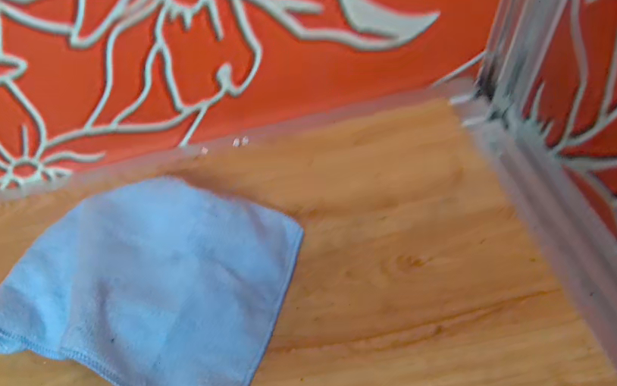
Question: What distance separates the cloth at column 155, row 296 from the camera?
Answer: Seen from the camera, the cloth at column 155, row 296 lies at a depth of 345 millimeters.

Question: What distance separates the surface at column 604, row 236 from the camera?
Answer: Seen from the camera, the surface at column 604, row 236 lies at a depth of 471 millimeters.

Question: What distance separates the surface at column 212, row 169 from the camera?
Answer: Seen from the camera, the surface at column 212, row 169 lies at a depth of 465 millimeters.

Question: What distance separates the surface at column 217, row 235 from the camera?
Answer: Seen from the camera, the surface at column 217, row 235 lies at a depth of 378 millimeters.

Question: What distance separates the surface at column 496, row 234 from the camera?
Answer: Seen from the camera, the surface at column 496, row 234 lies at a depth of 418 millimeters.

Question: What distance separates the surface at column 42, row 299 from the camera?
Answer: Seen from the camera, the surface at column 42, row 299 lies at a depth of 358 millimeters.

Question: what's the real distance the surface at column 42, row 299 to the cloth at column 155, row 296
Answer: Measured in 3D, the distance from the surface at column 42, row 299 to the cloth at column 155, row 296 is 98 millimeters.

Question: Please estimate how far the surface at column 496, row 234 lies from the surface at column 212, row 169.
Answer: The 3D distance between the surface at column 496, row 234 and the surface at column 212, row 169 comes to 233 millimeters.

